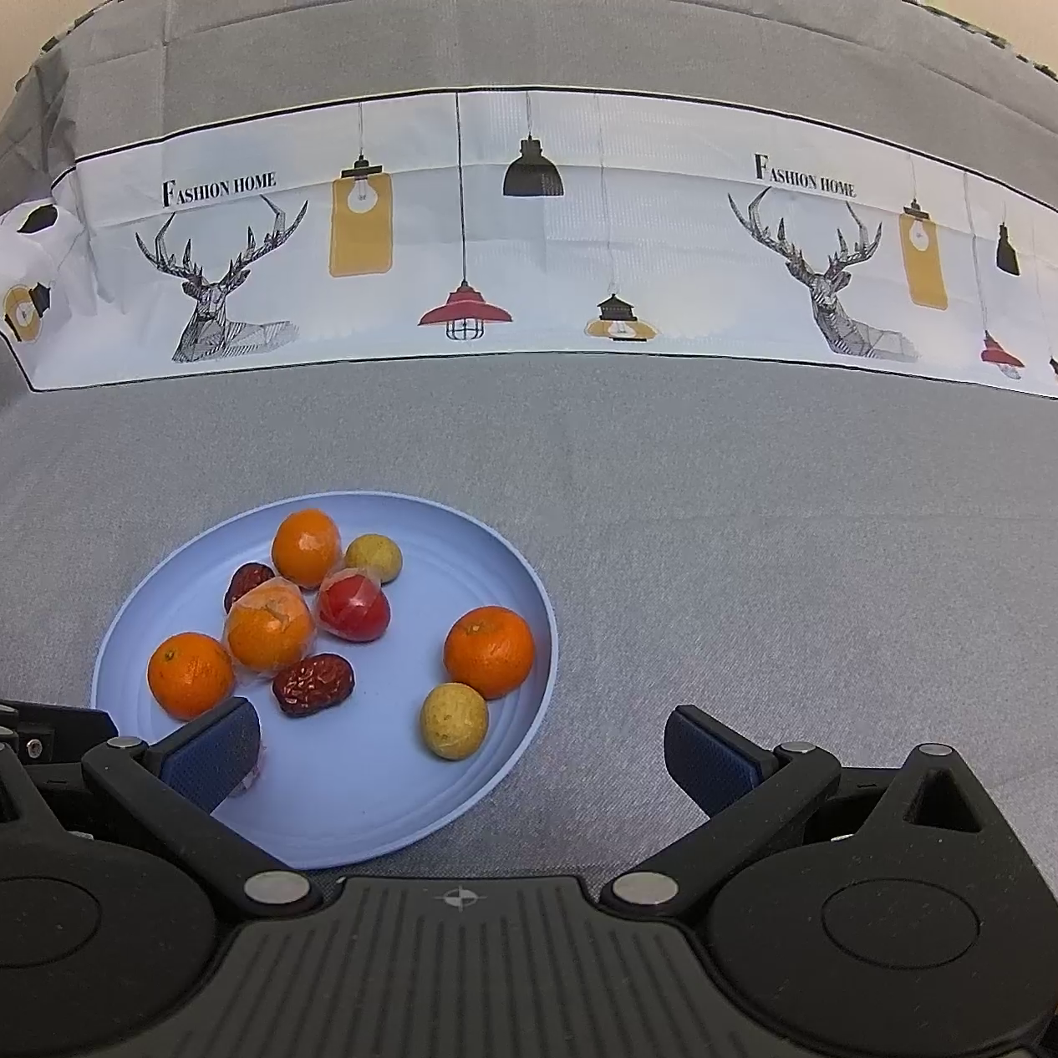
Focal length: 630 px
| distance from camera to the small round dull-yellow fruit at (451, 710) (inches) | 8.7 |
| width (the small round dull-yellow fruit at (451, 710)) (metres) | 0.024 |
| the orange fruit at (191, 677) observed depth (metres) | 0.232 |
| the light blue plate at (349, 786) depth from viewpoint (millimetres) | 223 |
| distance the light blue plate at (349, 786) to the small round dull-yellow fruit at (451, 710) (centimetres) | 5.0 |
